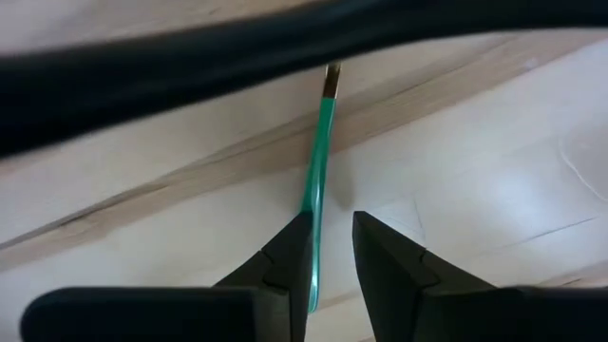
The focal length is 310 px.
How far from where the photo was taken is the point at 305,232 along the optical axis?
87mm

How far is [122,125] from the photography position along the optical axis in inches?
3.77

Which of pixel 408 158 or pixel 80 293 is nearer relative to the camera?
pixel 80 293

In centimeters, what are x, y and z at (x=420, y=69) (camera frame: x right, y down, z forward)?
(3.7, -3.4, 9.9)

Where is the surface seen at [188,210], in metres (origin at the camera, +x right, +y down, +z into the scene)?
(-0.042, 0.013, 0.111)

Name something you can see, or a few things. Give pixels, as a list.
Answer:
- green handle (316, 239)

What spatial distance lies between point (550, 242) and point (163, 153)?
0.163 meters

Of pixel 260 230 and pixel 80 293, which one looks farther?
pixel 260 230

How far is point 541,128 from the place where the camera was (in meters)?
0.112

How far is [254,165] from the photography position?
10.5 cm

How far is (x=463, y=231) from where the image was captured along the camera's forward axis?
0.419ft

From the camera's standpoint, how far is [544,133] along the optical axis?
11.3 cm

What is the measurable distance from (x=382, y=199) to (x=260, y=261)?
0.063 m

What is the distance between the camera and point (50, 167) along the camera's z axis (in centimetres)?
9.9

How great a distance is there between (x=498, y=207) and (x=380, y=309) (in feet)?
0.254

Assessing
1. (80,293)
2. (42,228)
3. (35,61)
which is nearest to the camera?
(80,293)

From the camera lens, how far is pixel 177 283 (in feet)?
0.414

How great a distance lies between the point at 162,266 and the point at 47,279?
1.72 inches
